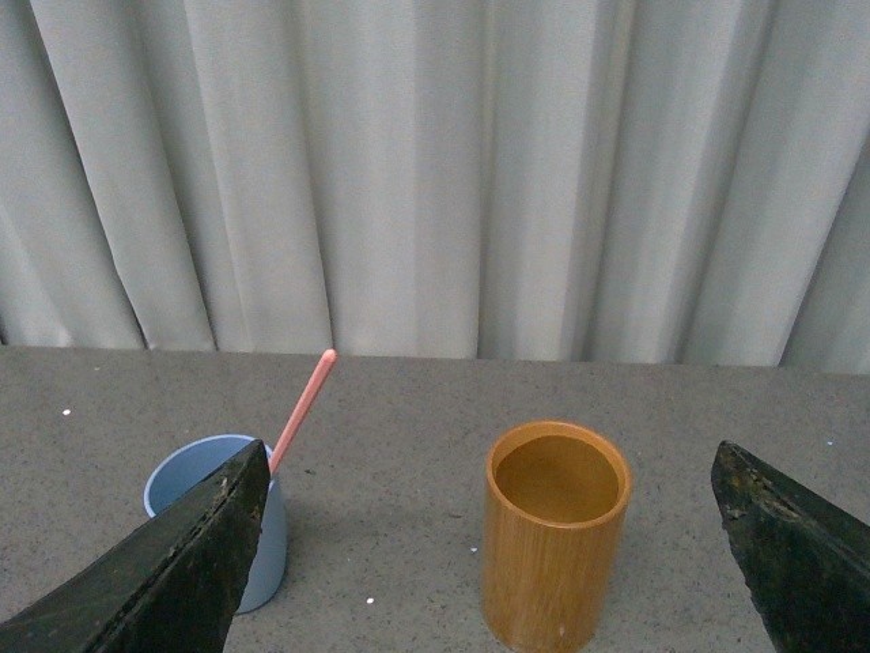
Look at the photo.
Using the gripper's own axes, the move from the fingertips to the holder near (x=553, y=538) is five centimetres to the right, seventeen centimetres down and twelve centimetres forward.
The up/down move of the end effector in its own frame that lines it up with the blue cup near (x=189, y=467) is nineteen centimetres down.
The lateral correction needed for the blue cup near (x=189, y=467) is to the left.
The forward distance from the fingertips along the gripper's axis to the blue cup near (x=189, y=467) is nineteen centimetres.
